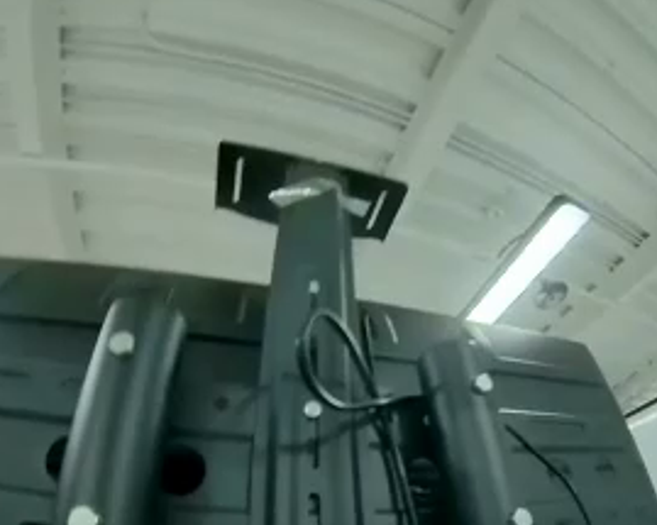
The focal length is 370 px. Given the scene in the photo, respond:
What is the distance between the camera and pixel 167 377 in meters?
0.192

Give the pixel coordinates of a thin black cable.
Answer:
(396,477)

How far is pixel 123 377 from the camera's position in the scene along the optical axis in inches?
6.75

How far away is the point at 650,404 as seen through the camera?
0.879 meters

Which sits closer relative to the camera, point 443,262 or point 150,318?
point 150,318

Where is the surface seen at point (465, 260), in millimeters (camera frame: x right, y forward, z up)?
(767, 2039, 36)

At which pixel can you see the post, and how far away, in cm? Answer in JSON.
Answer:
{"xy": [316, 277], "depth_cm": 32.8}

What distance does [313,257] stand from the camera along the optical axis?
13.72 inches

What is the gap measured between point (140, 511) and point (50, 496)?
73mm

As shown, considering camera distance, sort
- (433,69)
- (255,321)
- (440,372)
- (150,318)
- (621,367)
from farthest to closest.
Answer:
(621,367), (433,69), (255,321), (440,372), (150,318)

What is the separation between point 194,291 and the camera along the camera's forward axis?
441mm

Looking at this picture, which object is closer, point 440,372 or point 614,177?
point 440,372

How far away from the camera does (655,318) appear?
95.58 inches

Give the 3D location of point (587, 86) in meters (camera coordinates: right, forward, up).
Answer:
(1.078, 1.411, 0.837)

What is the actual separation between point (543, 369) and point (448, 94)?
3.789ft

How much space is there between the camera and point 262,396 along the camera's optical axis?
0.232m

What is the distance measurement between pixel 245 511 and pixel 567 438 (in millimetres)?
423

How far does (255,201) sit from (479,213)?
1.610 metres

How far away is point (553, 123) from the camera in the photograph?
1.541 metres
